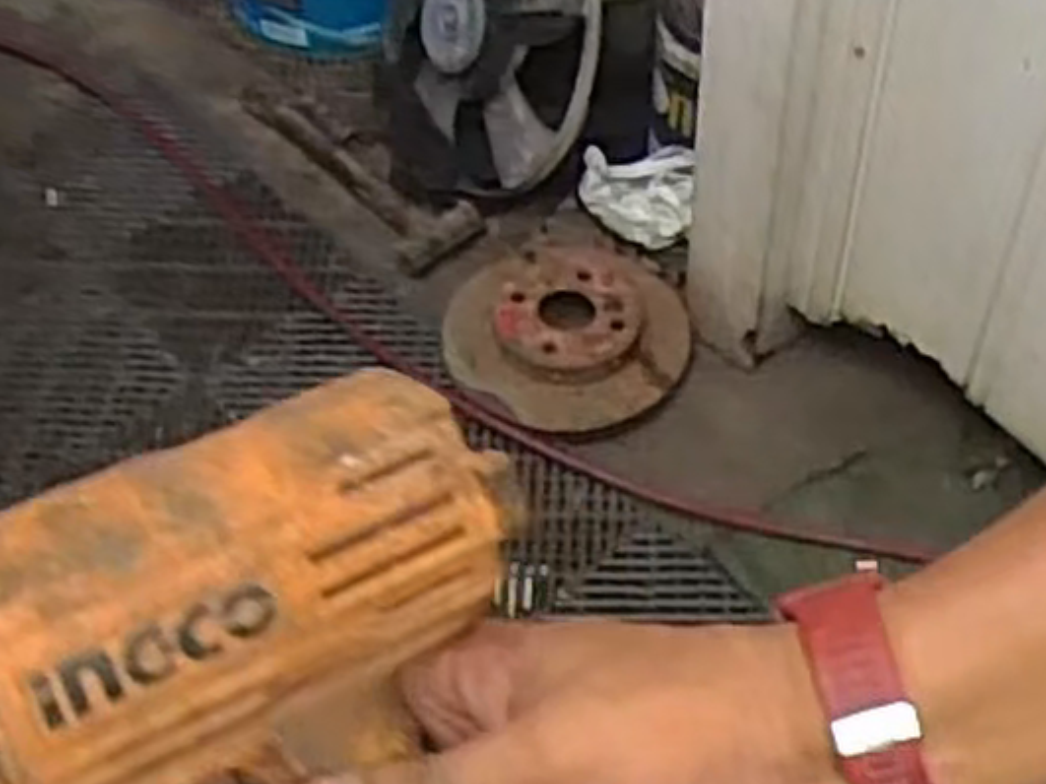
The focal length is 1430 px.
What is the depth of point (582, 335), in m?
1.375
